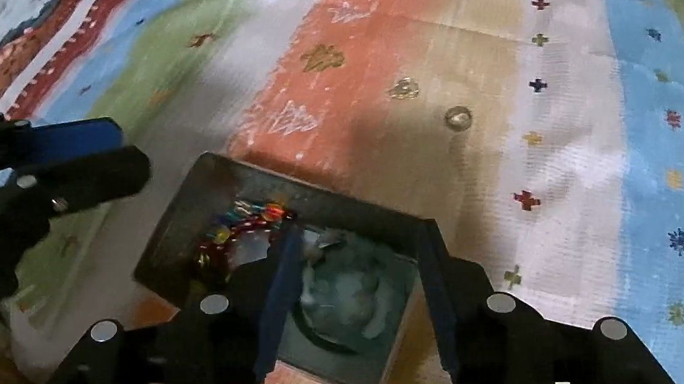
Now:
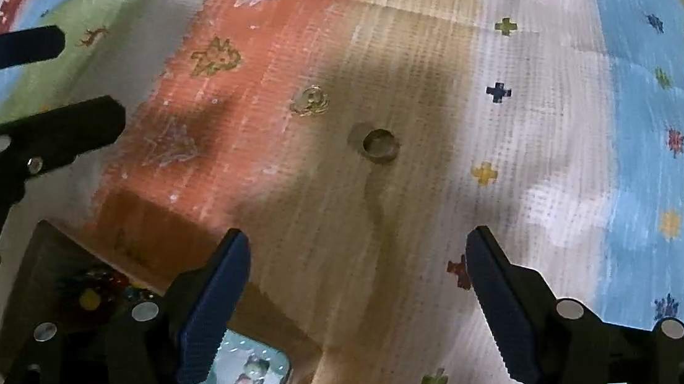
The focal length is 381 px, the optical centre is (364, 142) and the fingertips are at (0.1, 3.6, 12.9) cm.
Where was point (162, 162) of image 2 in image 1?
[285, 132]
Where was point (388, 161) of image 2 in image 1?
[465, 129]
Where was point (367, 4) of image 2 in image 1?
[437, 23]
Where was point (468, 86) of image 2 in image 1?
[516, 81]
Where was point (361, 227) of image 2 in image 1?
[449, 173]
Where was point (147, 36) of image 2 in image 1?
[256, 41]
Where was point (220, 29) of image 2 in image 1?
[322, 38]
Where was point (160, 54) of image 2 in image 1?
[271, 55]
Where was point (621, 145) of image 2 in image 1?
[630, 120]
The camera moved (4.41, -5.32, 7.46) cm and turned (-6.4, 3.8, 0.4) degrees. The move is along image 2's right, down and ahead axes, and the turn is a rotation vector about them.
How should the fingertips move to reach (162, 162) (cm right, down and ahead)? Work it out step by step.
Same point in image 1: (285, 132)
Lens distortion: too large to triangulate
Depth by eye ~ 21.2 cm
Right of the camera ~ -12.5 cm
Down from the camera ~ 1.2 cm
From the fingertips = (right, down, depth) - fingertips = (-12.5, 1.2, 21.2) - (0.1, 3.6, 12.9) = (-12.6, -2.4, 8.3) cm
Is that point where the fingertips would close? no
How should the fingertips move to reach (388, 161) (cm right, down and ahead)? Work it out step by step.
Same point in image 1: (465, 129)
Lens distortion: small
Without the rotation = (465, 129) rotated by (6.4, -3.8, -0.4) degrees = (439, 86)
Shift in y = 86 - 161 = -75 px
Pixels from centre = 86 - 142 = -56 px
Depth = (focal length * move down - pixels from centre * move ahead) / shift = (381 * (-5.32) - (-56) * 7.46) / (-75) = (-2026.92 - (-417.76)) / (-75) = -1609.16 / (-75) = 21.5 cm
Right of the camera = (x - centre x) * depth / focal length = (388 - 364) * 21.5 / 381 = 1.4 cm
Down from the camera = (y - centre y) * depth / focal length = (161 - 142) * 21.5 / 381 = 1.1 cm
From the fingertips = (right, down, depth) - fingertips = (1.4, 1.1, 21.5) - (0.1, 3.6, 12.9) = (1.3, -2.5, 8.6) cm
Is that point where the fingertips would close? no
